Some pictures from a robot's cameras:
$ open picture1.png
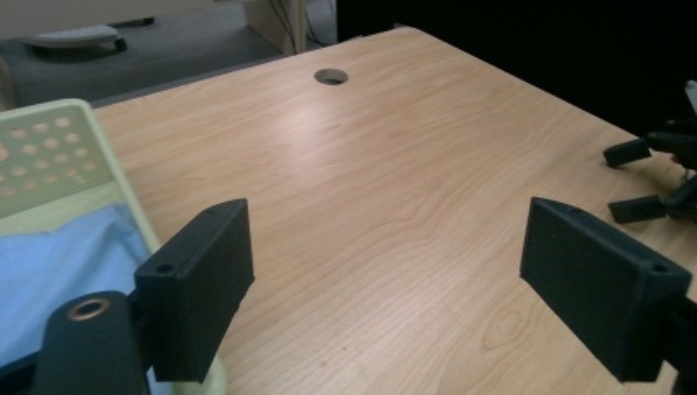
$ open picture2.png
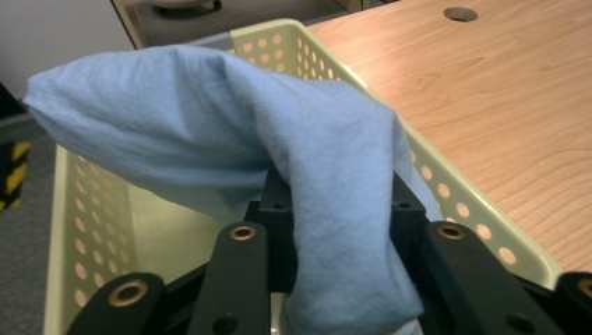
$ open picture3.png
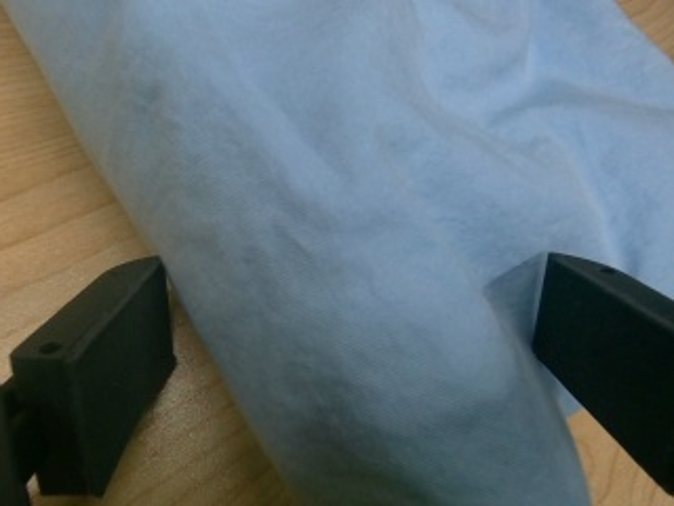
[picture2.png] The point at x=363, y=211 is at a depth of seventy-three millimetres.
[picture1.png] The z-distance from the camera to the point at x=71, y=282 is two hundred twenty-six millimetres.
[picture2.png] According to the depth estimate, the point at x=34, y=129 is one thousand two hundred sixty-five millimetres from the camera.
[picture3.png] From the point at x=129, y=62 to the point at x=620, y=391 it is ninety-eight millimetres.
